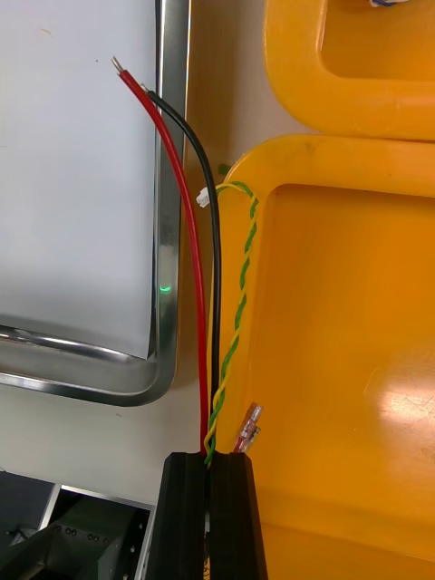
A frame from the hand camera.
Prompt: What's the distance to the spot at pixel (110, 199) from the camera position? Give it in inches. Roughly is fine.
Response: 8

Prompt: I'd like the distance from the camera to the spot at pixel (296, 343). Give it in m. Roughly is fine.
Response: 0.21

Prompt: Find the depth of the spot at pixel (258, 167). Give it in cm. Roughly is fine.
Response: 11

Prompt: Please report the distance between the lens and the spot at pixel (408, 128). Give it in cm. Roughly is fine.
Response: 10

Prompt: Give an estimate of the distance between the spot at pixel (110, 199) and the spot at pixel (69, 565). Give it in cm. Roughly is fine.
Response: 53

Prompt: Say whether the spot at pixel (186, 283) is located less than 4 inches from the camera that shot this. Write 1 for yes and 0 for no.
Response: 0

